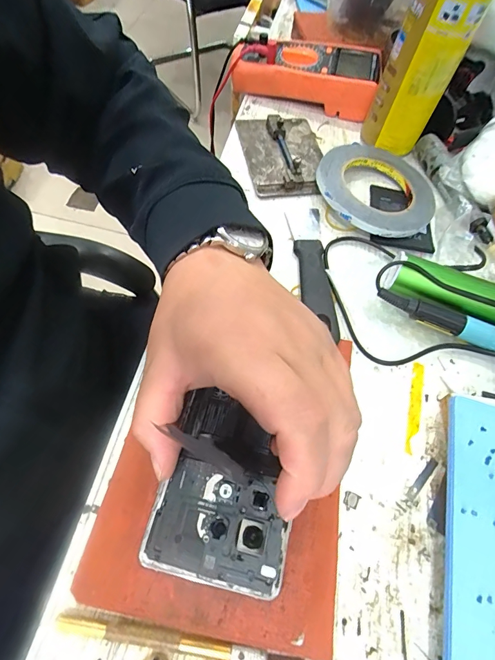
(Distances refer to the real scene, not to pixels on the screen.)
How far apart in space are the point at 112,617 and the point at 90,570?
0.089 feet

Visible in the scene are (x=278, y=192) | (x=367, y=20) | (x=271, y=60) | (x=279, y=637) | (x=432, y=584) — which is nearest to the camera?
(x=279, y=637)

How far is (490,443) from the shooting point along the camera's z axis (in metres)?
0.245

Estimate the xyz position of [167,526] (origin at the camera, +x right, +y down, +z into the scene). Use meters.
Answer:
(-0.042, 0.102, 0.189)

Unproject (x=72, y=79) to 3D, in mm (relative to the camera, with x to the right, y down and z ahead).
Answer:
(-124, -177, 257)

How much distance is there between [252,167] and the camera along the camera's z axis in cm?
40.0

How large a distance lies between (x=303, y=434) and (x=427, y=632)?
0.586 feet

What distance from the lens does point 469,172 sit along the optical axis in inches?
14.59

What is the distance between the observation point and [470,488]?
0.230m

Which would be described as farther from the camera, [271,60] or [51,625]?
[271,60]

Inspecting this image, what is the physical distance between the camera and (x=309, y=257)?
12.97 inches

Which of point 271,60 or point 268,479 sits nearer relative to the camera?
point 268,479

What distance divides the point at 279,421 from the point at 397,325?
0.682 ft

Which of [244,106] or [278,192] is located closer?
[278,192]

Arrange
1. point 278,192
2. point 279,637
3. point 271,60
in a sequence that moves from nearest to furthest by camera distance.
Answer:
point 279,637
point 278,192
point 271,60

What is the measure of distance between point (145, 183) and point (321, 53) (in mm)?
353

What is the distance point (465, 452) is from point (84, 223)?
46.2 cm

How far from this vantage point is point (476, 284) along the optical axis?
0.976 ft

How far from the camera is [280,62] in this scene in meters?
0.443

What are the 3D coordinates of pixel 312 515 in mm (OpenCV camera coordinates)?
(37, 106, 207)

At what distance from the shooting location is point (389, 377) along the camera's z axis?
29.1 cm

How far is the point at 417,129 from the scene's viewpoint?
0.442 metres

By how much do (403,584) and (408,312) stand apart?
0.192 m
